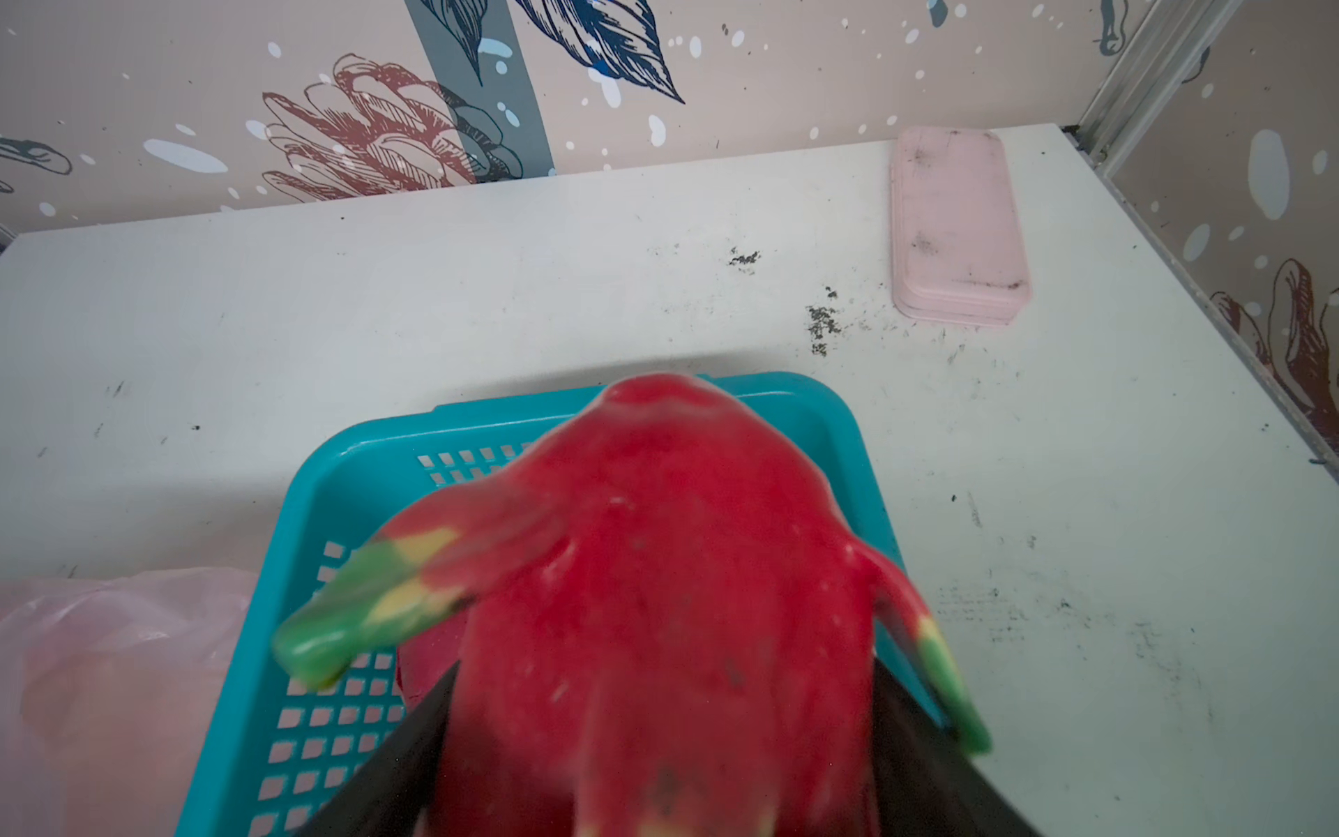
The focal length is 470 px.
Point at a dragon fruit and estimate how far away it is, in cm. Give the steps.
Pixel: (651, 549)
Endpoints: (438, 782), (853, 534)
Size in the image = √((853 - 438)² + (782 - 534)²) = 483 px
True size ≈ 7.4 cm
Distance from the camera = focal length · true size / size in the image = 470 · 7.4 / 483 = 7.2 cm
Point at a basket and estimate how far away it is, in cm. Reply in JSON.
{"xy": [347, 463], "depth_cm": 22.9}
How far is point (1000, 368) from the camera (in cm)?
34.2
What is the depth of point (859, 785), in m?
0.072
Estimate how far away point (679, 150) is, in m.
0.495
